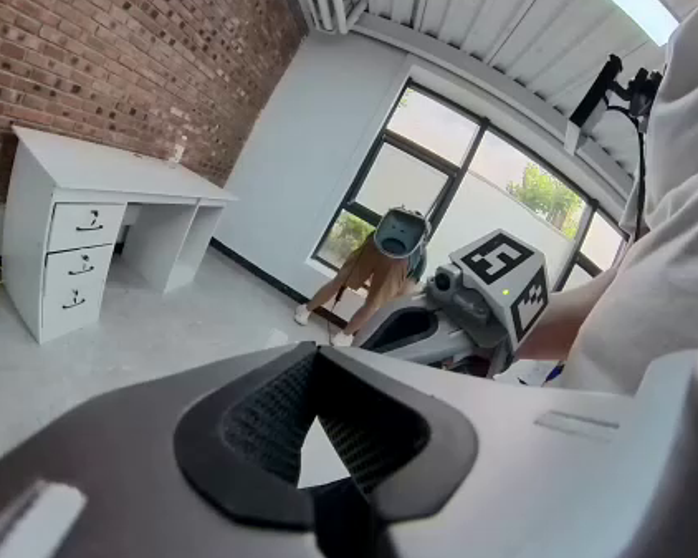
### Compare the depth of the spot at pixel (106,163) and the spot at pixel (521,179); which is closer to the camera?
A) the spot at pixel (106,163)
B) the spot at pixel (521,179)
A)

### Any idea how far the spot at pixel (128,336) is from the spot at pixel (214,250)?
A) 1.55 m
B) 0.85 m
C) 0.47 m
D) 2.82 m
A)

### Seen from the camera, which is farther off, the spot at pixel (166,191) or the spot at pixel (267,154)?
A) the spot at pixel (267,154)
B) the spot at pixel (166,191)
A)

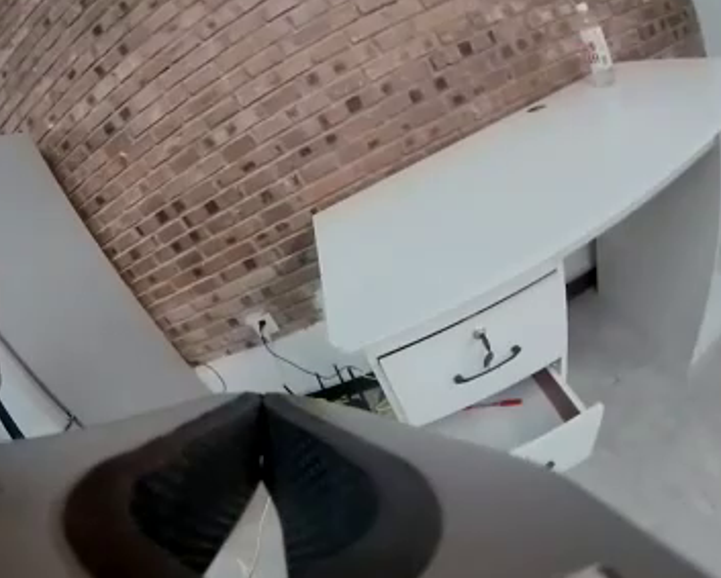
### Compare the depth of the spot at pixel (229,384) and the spot at pixel (501,17); which is closer to the camera?
A) the spot at pixel (501,17)
B) the spot at pixel (229,384)
A)

### Any idea how far the spot at pixel (184,154) is from the spot at pixel (229,384)?
A) 0.46 m
B) 1.97 m
C) 0.22 m
D) 0.95 m
D)

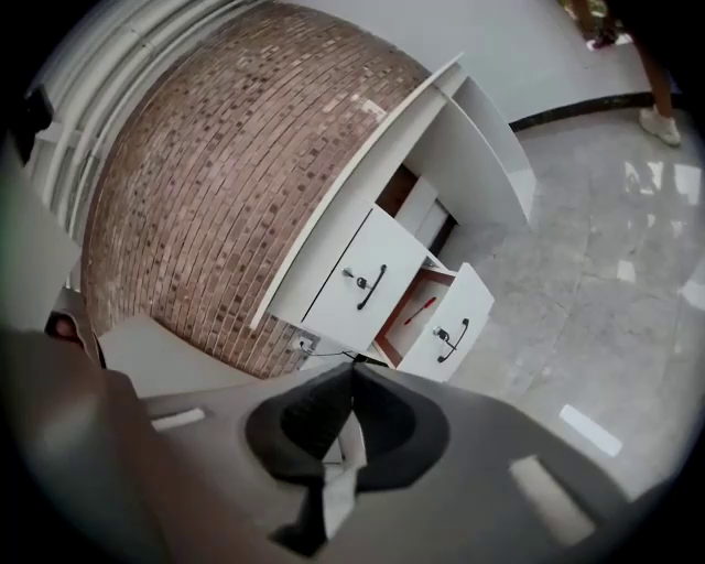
### Compare the depth of the spot at pixel (501,210) and the spot at pixel (286,280); which is closer to the camera?
A) the spot at pixel (501,210)
B) the spot at pixel (286,280)
B)

### Any idea how far the spot at pixel (501,210) is from the spot at pixel (452,173)?
A) 0.32 m
B) 1.48 m
C) 0.69 m
A)

